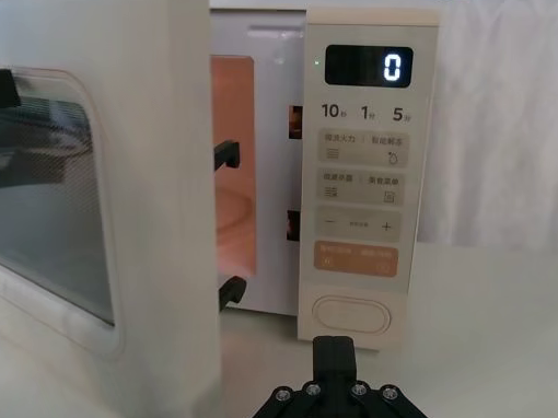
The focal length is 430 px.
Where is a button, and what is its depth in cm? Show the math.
Position in the image: (353, 317)
Endpoints: (312, 310), (391, 319)
Apparent span = sqrt((391 - 312)**2 + (319 - 310)**2) = 80 px
Actual span ~ 5.9 cm
Depth = focal length * actual span / apparent span = 430 * 5.9 / 80 = 31.7 cm
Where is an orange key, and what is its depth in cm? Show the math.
Position in the image: (356, 258)
Endpoints: (314, 254), (397, 263)
Apparent span = sqrt((397 - 314)**2 + (263 - 254)**2) = 83 px
Actual span ~ 5.8 cm
Depth = focal length * actual span / apparent span = 430 * 5.8 / 83 = 30.0 cm
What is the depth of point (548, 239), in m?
0.605
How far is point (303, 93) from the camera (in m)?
0.276
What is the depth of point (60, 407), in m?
0.277
